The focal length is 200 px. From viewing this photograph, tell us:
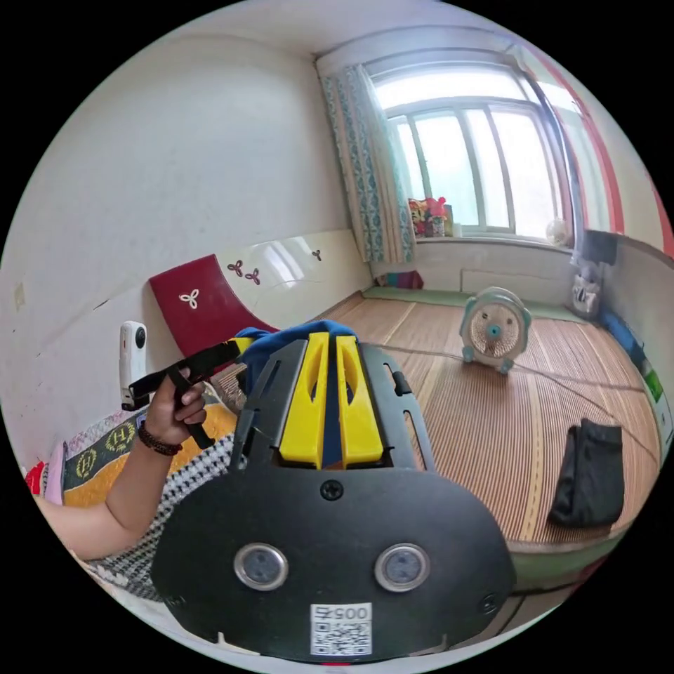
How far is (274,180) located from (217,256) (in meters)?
0.67

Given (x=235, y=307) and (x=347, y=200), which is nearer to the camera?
(x=235, y=307)

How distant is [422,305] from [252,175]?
1435mm

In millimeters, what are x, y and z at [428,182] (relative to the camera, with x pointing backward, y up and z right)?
(-1327, 1418, 805)

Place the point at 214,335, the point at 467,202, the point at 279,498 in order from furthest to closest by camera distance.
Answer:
the point at 467,202 → the point at 214,335 → the point at 279,498

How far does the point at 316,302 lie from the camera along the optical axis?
1.29m

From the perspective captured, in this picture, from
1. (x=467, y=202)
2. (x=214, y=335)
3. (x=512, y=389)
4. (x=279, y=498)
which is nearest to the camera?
(x=279, y=498)

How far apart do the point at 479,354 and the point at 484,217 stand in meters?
1.39

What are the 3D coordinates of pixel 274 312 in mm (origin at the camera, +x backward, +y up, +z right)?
(-1039, 156, -359)

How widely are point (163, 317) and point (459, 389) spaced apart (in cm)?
122.0

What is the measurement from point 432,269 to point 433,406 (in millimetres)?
1346

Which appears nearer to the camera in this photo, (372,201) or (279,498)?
(279,498)

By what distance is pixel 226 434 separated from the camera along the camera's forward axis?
496mm

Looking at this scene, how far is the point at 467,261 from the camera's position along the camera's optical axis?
1324 mm

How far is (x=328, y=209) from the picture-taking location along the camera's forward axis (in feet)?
4.61

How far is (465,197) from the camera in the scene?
1.23 m

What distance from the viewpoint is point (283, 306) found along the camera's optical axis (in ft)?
3.58

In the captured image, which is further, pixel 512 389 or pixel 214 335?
pixel 214 335

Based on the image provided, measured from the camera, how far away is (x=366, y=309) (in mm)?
1455

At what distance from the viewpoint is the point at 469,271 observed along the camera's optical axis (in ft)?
4.42

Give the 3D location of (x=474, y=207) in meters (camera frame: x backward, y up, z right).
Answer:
(-1.228, 1.148, 1.168)

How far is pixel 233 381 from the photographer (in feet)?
2.54

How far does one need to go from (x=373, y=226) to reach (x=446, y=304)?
36.17 inches
